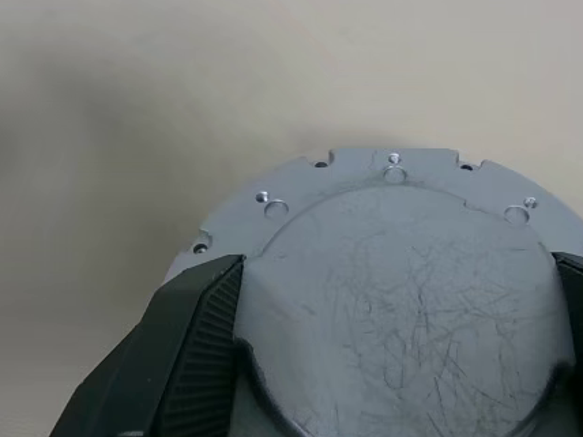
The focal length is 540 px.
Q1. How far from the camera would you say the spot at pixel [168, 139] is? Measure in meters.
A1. It's 0.141 m away.

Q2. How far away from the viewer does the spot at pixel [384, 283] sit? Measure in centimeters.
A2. 9.0 cm from the camera.

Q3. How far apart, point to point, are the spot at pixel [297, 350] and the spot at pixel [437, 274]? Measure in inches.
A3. Estimated: 1.1 in.

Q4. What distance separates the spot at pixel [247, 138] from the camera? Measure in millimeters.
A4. It's about 140 mm away.

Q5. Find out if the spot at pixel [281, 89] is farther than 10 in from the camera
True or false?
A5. False.

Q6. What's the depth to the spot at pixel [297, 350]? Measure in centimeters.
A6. It's about 8.5 cm away.

